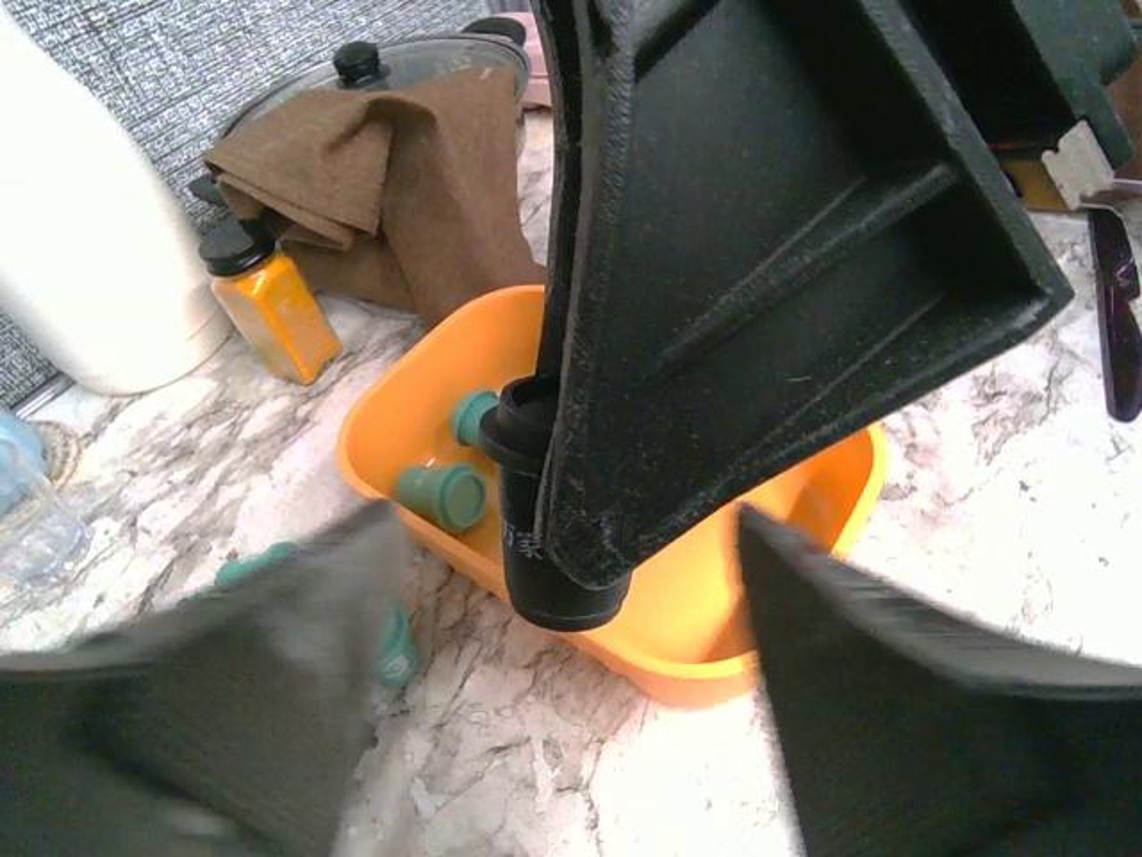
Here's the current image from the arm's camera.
Measured end to end, the small amber bottle is approximately 0.110 m.
The small amber bottle at (263, 293) and the brown cloth at (389, 186) are 0.103 m apart.
In reality, the small amber bottle is 0.054 m wide.
